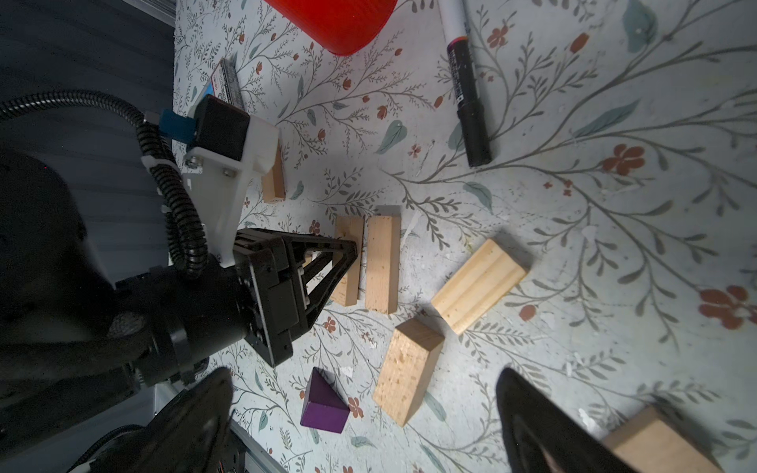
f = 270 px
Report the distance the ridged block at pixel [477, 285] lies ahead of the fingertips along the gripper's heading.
Estimated 76 millimeters.
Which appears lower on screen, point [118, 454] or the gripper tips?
Point [118, 454] is lower in the image.
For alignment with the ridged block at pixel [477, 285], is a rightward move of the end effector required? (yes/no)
yes
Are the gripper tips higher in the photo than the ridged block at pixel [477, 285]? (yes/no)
No.
